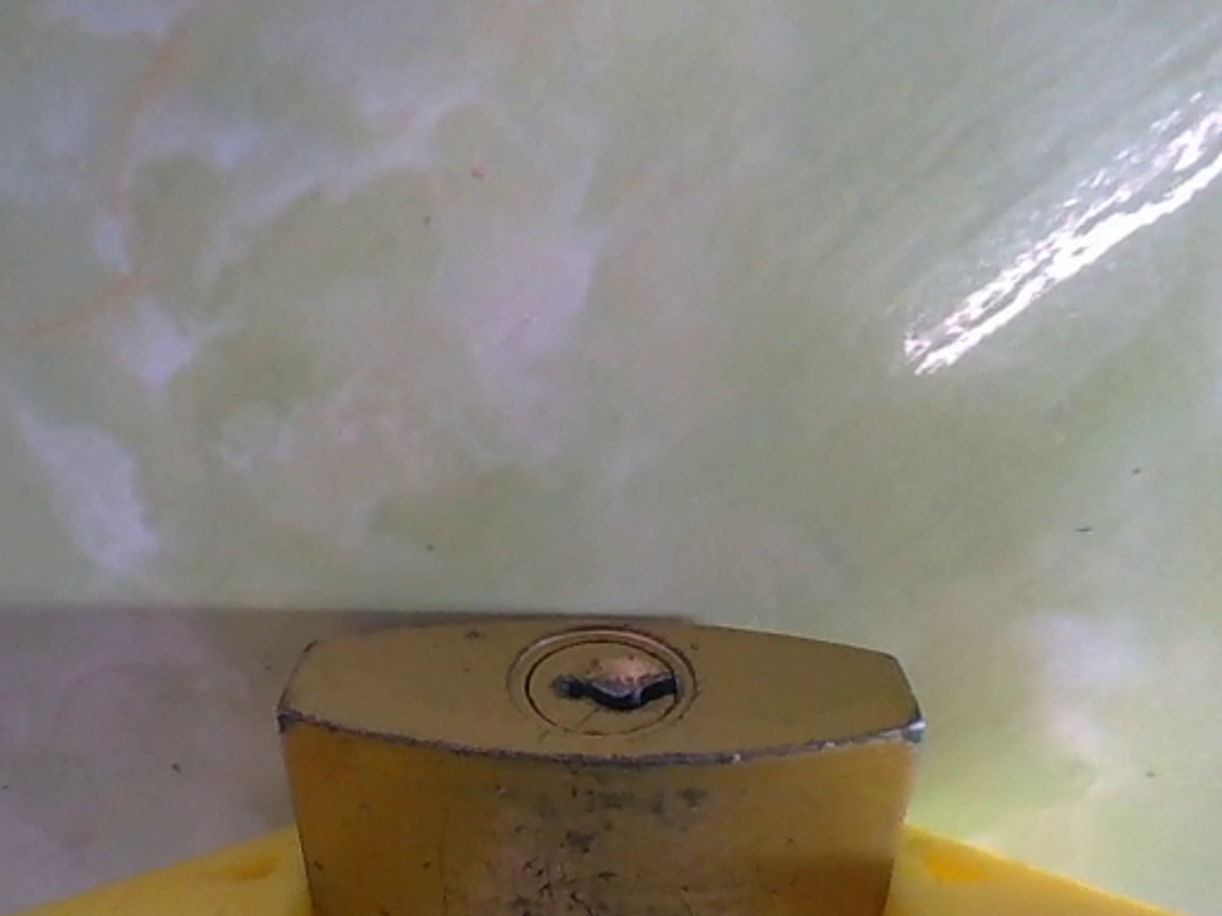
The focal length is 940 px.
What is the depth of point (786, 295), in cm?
6.7
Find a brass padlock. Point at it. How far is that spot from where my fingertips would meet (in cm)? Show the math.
Where the fingertips would meet: pixel (596, 810), depth ≈ 9.5 cm
Brass padlock: pixel (599, 850), depth ≈ 6.8 cm
Forward = object depth − fingertip depth = 6.8 − 9.5 = -2.7 cm
Right of the fingertips ≈ 0.0 cm
Down from the fingertips ≈ -0.6 cm
Total distance = √(forward² + right² + down²) = √((-2.7)² + 0.0² + (-0.6)²) = 2.8 cm
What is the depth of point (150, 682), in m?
0.08
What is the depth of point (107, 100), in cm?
6.2
